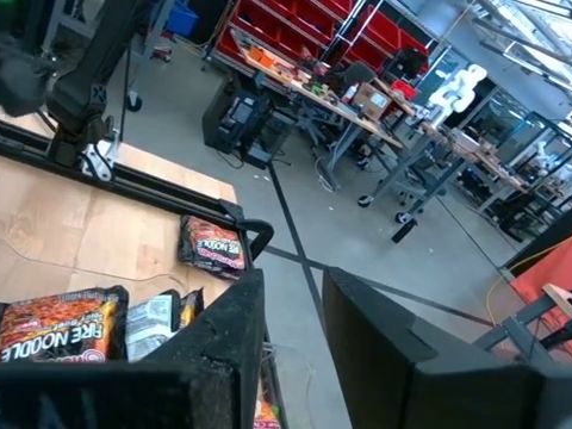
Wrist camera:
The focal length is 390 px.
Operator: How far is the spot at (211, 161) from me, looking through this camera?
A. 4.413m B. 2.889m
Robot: B
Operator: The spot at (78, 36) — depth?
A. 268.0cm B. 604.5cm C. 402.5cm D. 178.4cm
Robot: A
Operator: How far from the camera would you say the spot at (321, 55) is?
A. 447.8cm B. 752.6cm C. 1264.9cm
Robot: A
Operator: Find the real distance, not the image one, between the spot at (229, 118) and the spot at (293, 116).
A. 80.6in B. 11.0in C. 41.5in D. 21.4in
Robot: D
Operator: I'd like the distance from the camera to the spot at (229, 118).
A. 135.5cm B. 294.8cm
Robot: B
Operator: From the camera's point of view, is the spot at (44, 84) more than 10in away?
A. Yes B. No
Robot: A
